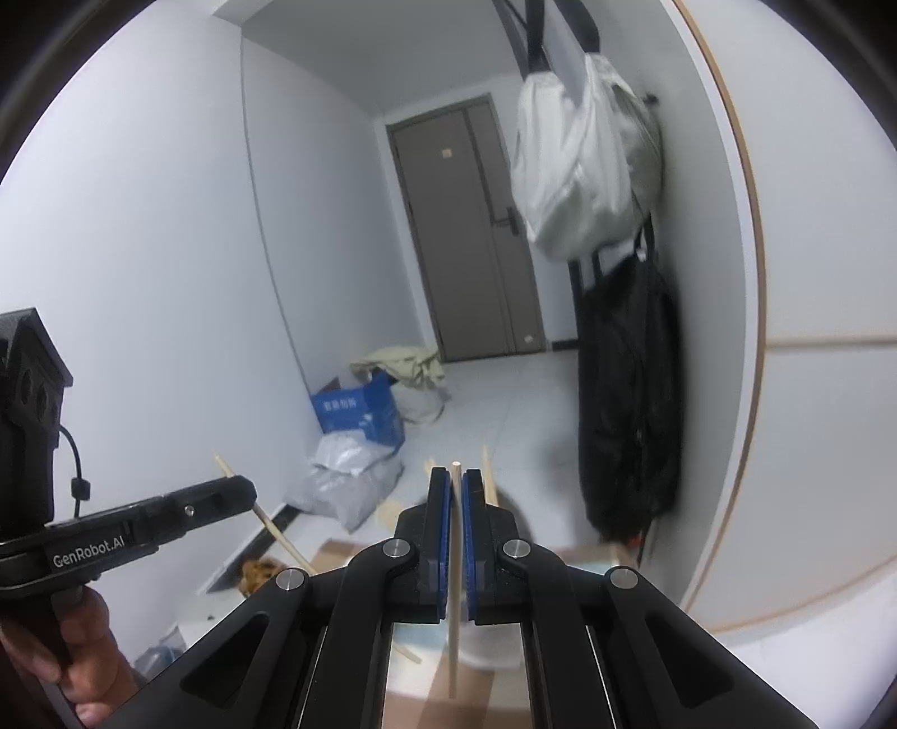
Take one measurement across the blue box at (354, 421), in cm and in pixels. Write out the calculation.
Real span ≈ 35.6 cm
Opposite edges: (324, 432), (396, 407)
Span in the image = √((396 − 324)² + (432 − 407)²) = 76 px
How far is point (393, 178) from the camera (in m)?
2.240
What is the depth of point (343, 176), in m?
1.751
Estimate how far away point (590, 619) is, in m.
0.069
